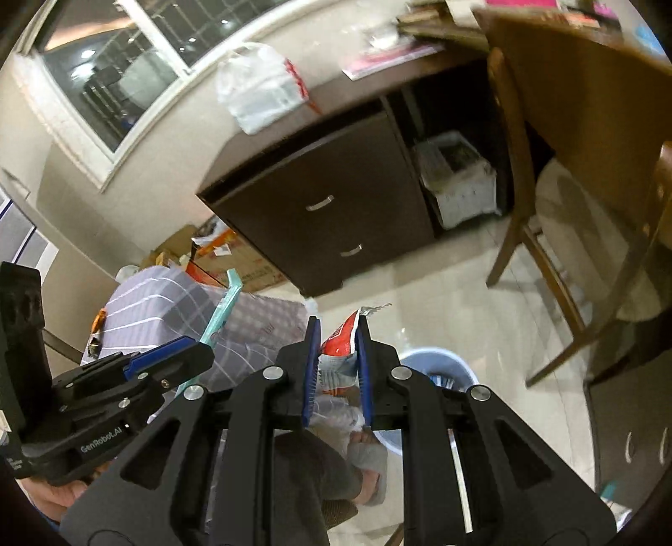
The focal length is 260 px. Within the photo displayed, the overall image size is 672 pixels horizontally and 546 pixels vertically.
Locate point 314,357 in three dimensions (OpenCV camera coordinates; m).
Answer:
(-0.008, 0.035, 0.090)

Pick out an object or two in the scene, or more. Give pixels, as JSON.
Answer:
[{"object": "blue bin", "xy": [441, 370]}, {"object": "red snack packet", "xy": [340, 349]}]

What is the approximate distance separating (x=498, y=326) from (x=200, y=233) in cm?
126.9

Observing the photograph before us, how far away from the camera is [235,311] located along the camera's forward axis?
1.342 feet

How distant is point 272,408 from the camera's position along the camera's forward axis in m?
0.06

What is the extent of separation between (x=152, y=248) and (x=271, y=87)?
129.0 cm

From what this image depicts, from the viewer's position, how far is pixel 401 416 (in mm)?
62

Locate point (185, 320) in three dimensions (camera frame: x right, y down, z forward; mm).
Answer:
(-200, 79, 292)

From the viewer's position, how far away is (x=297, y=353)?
8.8 cm

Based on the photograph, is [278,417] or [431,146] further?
[431,146]

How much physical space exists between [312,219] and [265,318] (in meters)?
0.39

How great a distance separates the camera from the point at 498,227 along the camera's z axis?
2.810ft

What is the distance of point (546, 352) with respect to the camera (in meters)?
0.55

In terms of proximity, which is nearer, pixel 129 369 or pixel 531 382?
pixel 129 369

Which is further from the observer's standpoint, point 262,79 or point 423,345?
point 423,345

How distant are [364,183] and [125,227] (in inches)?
57.32

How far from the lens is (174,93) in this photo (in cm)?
73.0

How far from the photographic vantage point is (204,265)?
1.10 m
